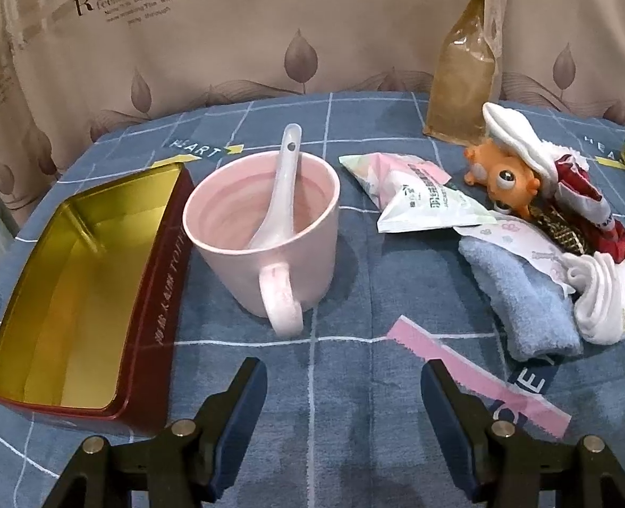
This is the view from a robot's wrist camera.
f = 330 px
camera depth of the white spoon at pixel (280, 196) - 0.22 m
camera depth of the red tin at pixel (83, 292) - 0.26 m
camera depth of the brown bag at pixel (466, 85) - 0.29 m
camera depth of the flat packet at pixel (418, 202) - 0.23 m
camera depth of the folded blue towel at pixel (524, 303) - 0.16 m
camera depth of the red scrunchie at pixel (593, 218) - 0.17 m
